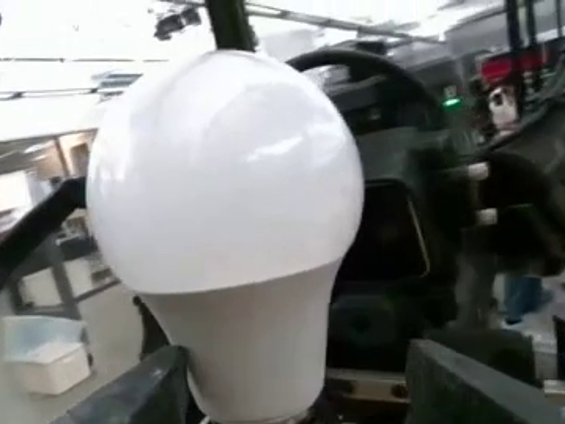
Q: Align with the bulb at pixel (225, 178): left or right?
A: left
